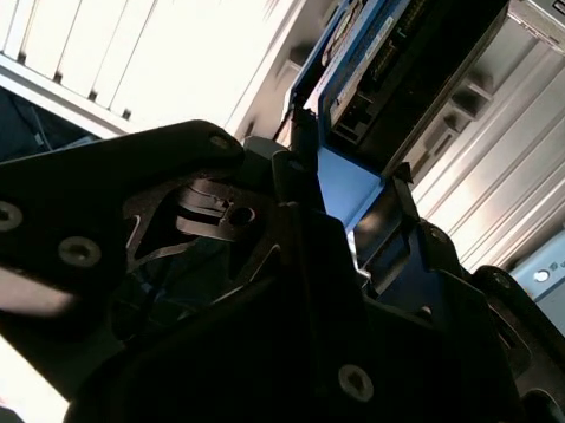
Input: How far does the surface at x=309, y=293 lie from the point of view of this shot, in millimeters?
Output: 79 millimeters
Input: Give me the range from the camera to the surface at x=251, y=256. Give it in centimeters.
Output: 10.3 centimeters
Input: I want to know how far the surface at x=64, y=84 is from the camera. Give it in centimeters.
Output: 50.5 centimeters
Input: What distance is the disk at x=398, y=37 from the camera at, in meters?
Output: 0.129 meters
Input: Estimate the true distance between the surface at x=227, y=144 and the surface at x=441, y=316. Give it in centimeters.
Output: 6.0 centimeters
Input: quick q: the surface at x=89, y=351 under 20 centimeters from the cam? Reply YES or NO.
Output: YES
